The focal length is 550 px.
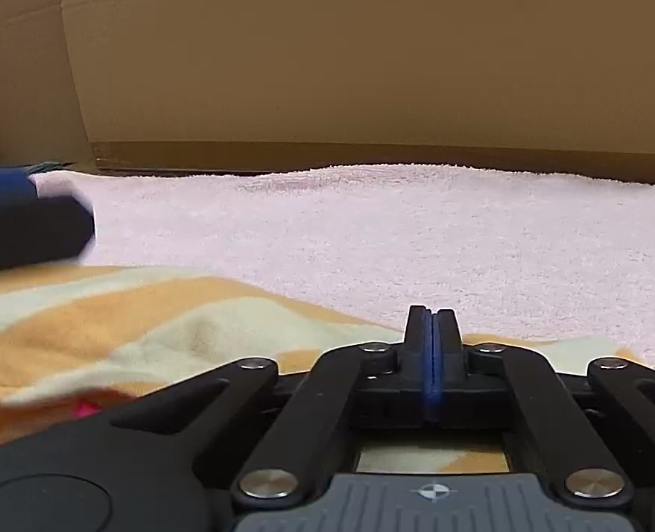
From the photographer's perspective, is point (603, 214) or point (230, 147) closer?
point (603, 214)

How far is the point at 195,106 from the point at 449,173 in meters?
0.228

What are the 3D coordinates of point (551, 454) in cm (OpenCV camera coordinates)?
(2.7, 2.5, 6.4)

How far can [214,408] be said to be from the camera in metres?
0.082

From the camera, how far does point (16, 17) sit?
0.489m

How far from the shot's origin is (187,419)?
0.275 feet

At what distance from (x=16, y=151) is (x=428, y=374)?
638mm

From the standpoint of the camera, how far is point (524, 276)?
267mm

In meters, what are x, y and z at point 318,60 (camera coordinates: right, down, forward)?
(-0.010, -0.155, 0.407)

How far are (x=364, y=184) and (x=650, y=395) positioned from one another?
318 millimetres

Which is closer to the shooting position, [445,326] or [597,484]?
[597,484]

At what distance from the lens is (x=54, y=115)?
53.3 cm

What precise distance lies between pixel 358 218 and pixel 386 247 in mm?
43

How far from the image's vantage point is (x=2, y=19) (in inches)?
19.54

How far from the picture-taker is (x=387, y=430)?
3.71 inches

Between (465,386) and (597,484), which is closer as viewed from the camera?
(597,484)

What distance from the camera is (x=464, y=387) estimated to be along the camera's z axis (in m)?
0.091
